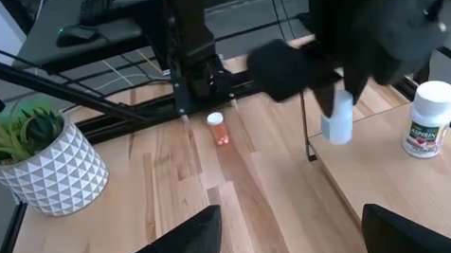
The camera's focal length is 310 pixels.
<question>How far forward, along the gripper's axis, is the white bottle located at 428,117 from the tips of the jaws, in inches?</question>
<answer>Approximately 10.6 inches.</answer>
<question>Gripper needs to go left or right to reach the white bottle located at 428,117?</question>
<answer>Right.</answer>
